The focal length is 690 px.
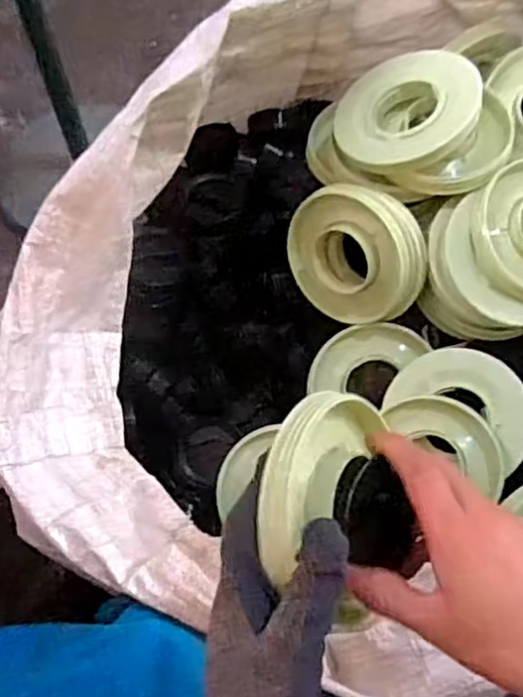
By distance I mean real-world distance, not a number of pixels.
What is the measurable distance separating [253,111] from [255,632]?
0.59 metres

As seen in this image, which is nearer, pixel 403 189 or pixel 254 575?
pixel 254 575

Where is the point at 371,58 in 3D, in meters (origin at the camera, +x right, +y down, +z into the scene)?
(0.113, -0.296, 0.723)

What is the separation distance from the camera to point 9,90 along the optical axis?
138.0cm

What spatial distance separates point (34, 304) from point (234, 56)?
0.28 meters

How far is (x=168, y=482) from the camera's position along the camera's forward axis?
0.68 m

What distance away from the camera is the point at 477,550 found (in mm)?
331

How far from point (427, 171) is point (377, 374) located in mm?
197

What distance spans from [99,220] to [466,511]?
378 millimetres

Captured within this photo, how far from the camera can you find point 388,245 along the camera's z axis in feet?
2.06

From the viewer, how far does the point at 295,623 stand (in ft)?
1.00

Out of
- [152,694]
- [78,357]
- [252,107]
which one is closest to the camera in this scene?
[152,694]

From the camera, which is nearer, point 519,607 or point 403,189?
point 519,607

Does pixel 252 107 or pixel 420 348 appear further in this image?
pixel 252 107

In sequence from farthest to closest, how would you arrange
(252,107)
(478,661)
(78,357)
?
(252,107), (78,357), (478,661)

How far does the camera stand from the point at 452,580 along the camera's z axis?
326 mm

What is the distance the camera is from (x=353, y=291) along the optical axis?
66.2 cm

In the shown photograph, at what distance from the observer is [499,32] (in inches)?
27.48

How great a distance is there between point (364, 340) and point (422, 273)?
8.9cm

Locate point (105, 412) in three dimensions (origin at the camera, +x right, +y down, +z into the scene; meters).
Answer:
(-0.142, 0.059, 0.627)

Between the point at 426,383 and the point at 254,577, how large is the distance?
0.36 meters

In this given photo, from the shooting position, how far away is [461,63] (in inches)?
24.23

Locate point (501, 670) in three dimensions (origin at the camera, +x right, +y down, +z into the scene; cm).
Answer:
(11.3, 15.2, 31.5)
